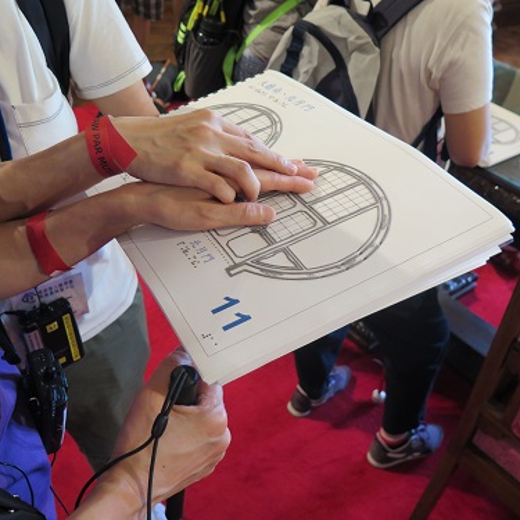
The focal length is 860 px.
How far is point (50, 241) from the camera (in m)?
0.93
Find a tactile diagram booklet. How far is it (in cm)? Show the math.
Pixel: (311, 233)
Edge pixels: (157, 300), (452, 179)
Span in pixels = sqrt((452 - 157)**2 + (300 - 179)**2) = 319 px
Actual span ~ 33.0 cm
Depth = focal length * actual span / span in pixels = 860 * 33.0 / 319 = 89.0 cm
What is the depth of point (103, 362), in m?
1.14
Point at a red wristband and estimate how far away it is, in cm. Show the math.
Pixel: (43, 246)
Edge pixels: (31, 217), (56, 275)
Span in pixels = sqrt((56 - 31)**2 + (275 - 217)**2) = 63 px
Actual span ~ 6.9 cm
Depth = focal length * actual span / span in pixels = 860 * 6.9 / 63 = 94.2 cm
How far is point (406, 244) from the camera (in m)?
0.88
